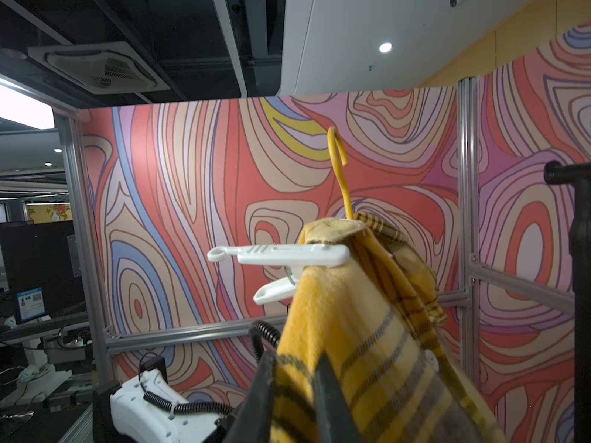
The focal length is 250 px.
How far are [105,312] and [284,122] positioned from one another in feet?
2.148

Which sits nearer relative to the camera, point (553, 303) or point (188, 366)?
point (553, 303)

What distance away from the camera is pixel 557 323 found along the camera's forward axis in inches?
21.03

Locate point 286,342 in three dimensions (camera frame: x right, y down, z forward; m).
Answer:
(-0.003, 0.038, 0.083)

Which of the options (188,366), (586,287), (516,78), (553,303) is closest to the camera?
(586,287)

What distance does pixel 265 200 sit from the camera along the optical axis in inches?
26.43

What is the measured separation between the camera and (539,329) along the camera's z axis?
57.0 cm

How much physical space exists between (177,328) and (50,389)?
81.0 centimetres

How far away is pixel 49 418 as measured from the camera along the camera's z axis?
967 millimetres

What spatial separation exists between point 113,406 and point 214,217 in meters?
0.403

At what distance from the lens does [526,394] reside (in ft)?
2.009

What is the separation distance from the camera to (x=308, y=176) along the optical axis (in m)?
0.677

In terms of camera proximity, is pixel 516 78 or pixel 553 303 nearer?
pixel 553 303

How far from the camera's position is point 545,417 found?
1.874 feet

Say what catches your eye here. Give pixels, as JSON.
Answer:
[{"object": "white plastic clothespin", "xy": [281, 257]}]

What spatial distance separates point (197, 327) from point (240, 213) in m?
0.309

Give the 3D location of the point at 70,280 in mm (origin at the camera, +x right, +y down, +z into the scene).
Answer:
(-629, 153, 696)

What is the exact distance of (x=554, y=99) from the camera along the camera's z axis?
1.671ft
